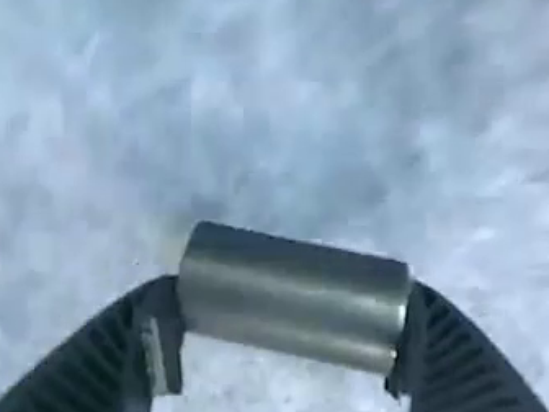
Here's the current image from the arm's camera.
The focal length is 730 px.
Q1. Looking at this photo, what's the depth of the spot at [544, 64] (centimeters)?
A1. Around 11.4 centimeters

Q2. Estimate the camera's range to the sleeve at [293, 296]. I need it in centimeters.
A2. Around 11.5 centimeters

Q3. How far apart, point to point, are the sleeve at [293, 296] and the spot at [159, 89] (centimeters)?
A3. Around 4.1 centimeters

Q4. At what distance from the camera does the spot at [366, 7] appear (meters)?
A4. Around 0.112 meters

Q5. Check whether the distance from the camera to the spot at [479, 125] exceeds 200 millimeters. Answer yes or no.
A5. No

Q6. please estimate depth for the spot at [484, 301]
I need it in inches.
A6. Around 5.4 inches

